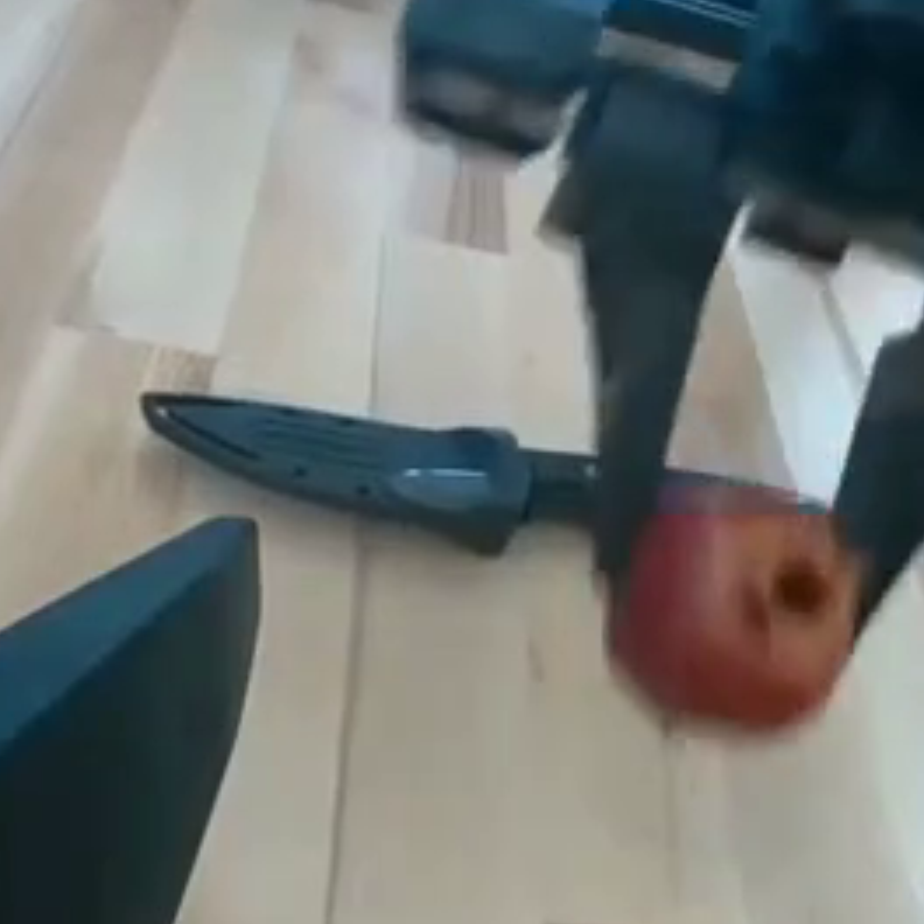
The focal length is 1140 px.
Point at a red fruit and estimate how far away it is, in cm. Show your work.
Position in the image: (740, 593)
Edges: (695, 718), (785, 498)
Span in pixels = sqrt((785 - 695)**2 + (718 - 498)**2) = 238 px
True span ~ 4.1 cm
Depth = focal length * true span / span in pixels = 1140 * 4.1 / 238 = 19.6 cm
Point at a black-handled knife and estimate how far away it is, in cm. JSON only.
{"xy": [467, 484], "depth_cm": 28.8}
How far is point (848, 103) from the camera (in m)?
0.199
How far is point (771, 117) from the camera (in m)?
0.203
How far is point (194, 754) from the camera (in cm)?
9.0
